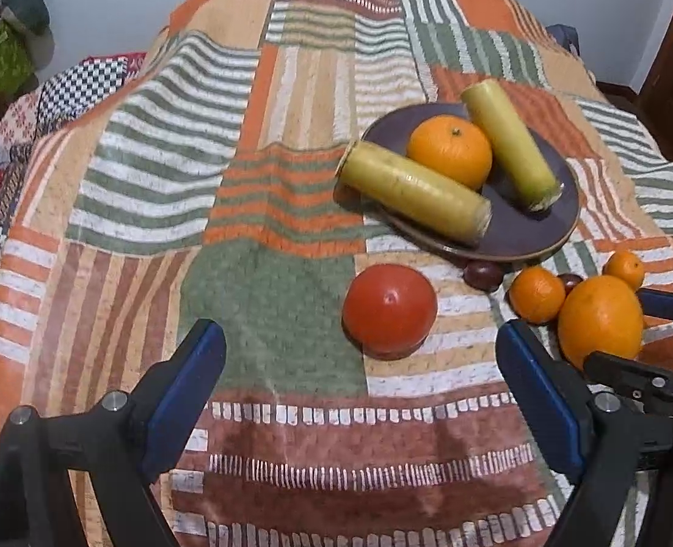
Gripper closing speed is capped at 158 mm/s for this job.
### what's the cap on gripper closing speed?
It's capped at 158 mm/s.

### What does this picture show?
It shows a gripper's view of fruit and a dark plate on a colorful patterned cloth.

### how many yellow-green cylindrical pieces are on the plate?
There are two.

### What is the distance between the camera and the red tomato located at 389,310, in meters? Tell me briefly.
0.188 m, roughly.

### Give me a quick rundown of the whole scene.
A surface is covered with a patterned cloth in orange, green, brown and white stripes and patches. A dark round plate holds an orange fruit and some yellow-green cylindrical pieces, with a red tomato and more orange and dark fruits lying on the cloth. Dark gripper fingers with blue pads come in from the bottom of the view.

